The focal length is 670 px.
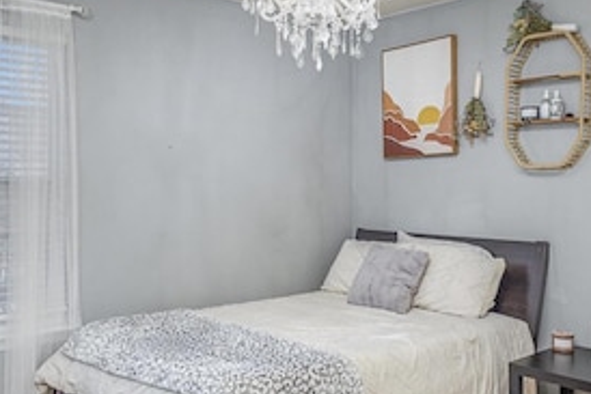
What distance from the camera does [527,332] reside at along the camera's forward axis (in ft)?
12.1

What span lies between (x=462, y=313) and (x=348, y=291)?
0.80 metres

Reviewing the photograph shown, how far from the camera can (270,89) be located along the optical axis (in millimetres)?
4388

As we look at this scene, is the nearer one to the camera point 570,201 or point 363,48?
point 570,201

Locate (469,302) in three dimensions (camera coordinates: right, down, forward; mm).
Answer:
(940, 572, 3610)

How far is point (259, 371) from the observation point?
253 centimetres

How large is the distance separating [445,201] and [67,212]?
228 cm

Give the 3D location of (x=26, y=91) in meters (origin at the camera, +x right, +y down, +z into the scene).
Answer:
(-1.33, -0.52, 3.34)

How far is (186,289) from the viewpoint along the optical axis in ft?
13.1

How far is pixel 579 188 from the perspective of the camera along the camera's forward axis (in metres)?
3.61

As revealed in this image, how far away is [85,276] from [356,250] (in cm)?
174

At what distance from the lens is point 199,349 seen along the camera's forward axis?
2863 mm

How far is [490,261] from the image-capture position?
12.3ft

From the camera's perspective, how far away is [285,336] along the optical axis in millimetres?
3105

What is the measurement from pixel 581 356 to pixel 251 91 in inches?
96.6

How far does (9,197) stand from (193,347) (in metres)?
1.21

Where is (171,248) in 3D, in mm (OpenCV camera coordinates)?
(-724, 304, 3935)

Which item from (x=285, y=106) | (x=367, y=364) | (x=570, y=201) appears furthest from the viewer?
(x=285, y=106)

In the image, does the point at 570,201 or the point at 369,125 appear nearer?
the point at 570,201

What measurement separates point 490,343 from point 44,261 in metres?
2.29

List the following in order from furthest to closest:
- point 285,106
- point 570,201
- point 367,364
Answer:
1. point 285,106
2. point 570,201
3. point 367,364

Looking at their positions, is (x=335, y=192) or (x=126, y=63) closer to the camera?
(x=126, y=63)

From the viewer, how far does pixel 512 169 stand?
12.8 feet
